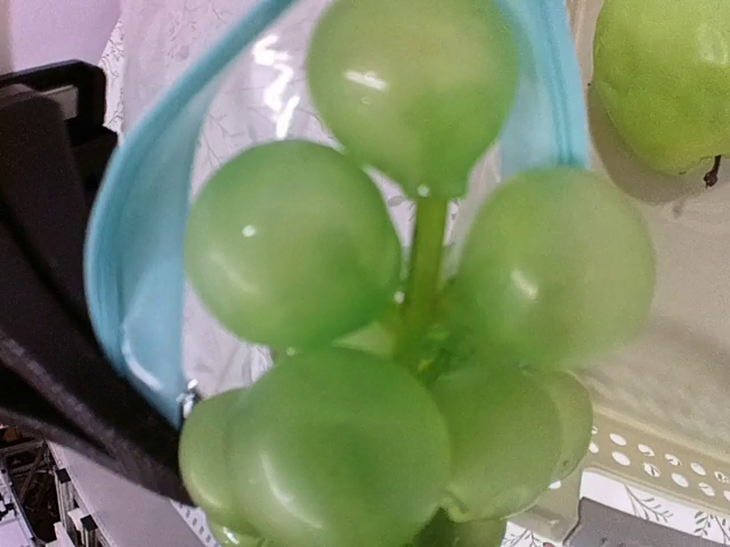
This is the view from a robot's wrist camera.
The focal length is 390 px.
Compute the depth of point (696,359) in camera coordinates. Close to 128 millimeters.
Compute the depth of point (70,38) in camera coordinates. Close to 353 millimeters.
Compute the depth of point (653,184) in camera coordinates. Close to 136 millimeters.
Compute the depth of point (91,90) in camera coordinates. Close to 82 millimeters.
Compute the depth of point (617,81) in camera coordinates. Close to 83 millimeters.
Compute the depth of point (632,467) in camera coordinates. Close to 110 millimeters.
